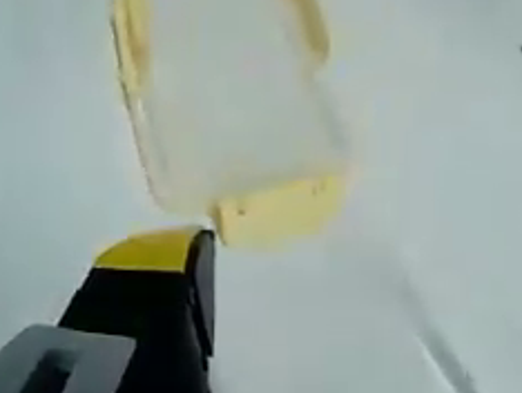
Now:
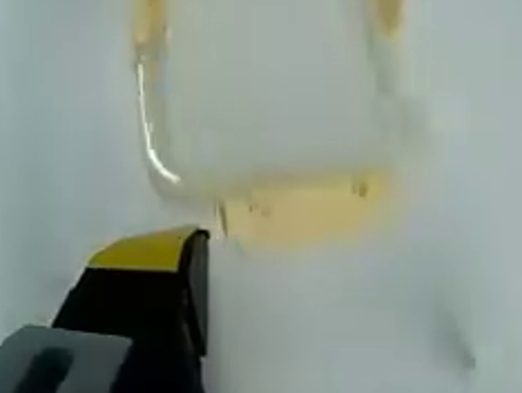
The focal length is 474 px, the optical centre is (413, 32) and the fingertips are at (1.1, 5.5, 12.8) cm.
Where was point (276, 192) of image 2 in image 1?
[252, 197]
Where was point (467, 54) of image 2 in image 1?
[390, 75]
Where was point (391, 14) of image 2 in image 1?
[321, 45]
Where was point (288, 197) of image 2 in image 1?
[258, 198]
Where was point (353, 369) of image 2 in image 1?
[335, 339]
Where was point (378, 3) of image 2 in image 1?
[310, 39]
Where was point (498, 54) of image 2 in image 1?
[417, 73]
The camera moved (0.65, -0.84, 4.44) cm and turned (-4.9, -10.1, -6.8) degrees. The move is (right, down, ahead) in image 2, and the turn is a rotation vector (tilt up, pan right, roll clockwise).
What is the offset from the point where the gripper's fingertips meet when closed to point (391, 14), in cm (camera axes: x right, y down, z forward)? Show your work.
In image 1: (321, 45)
Lens distortion: too large to triangulate
Depth: about 20.0 cm
Right of the camera = (x - centre x) * depth / focal length = (391 - 413) * 20.0 / 474 = -0.9 cm
Down from the camera = (y - centre y) * depth / focal length = (14 - 32) * 20.0 / 474 = -0.8 cm
From the fingertips = (right, down, depth) - fingertips = (-0.9, -0.8, 20.0) - (1.1, 5.5, 12.8) = (-2.0, -6.3, 7.2) cm
Is that point where the fingertips would close? no
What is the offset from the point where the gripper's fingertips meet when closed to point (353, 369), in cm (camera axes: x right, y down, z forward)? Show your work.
In image 1: (335, 339)
Lens distortion: too large to triangulate
Depth: about 13.8 cm
Right of the camera: about -2.1 cm
Down from the camera: about 12.1 cm
From the fingertips = (right, down, depth) - fingertips = (-2.1, 12.1, 13.8) - (1.1, 5.5, 12.8) = (-3.2, 6.6, 1.0) cm
Is that point where the fingertips would close? no
